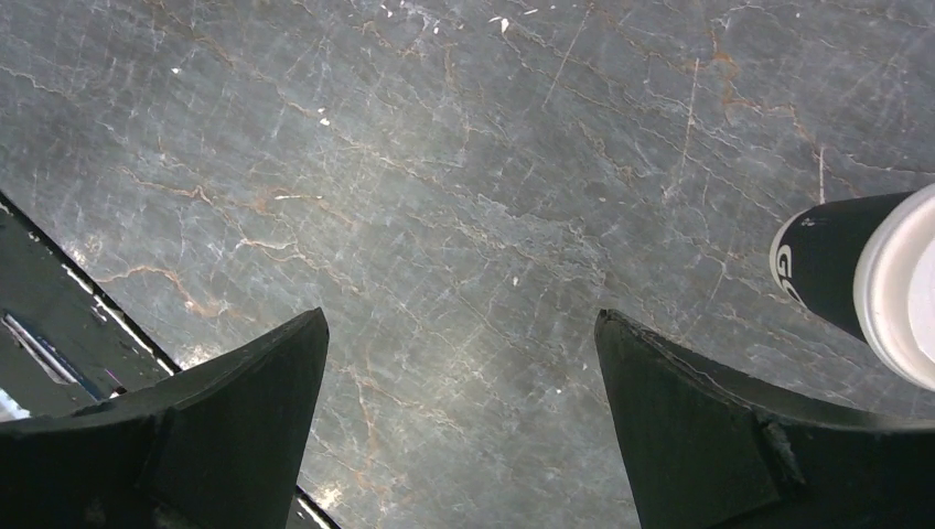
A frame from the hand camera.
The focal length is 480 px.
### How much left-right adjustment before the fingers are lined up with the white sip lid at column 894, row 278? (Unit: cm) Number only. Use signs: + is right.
16.5

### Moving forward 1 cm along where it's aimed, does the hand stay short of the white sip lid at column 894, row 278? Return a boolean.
True

